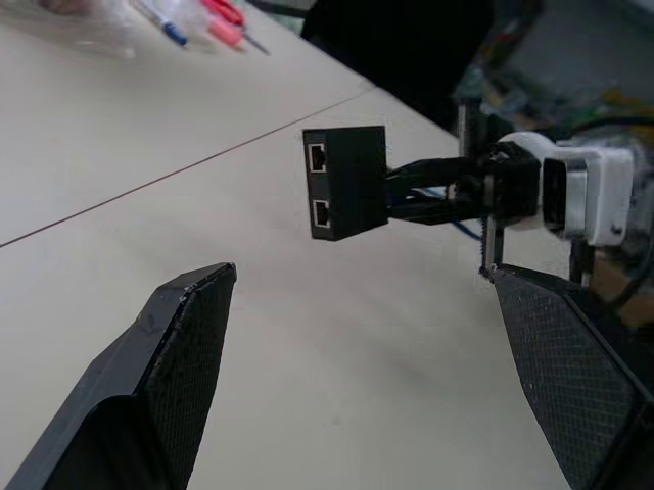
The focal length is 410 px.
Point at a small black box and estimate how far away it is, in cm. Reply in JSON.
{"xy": [343, 157], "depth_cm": 17.8}
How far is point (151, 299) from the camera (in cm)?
7.5
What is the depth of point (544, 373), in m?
0.077
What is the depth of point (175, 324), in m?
0.068
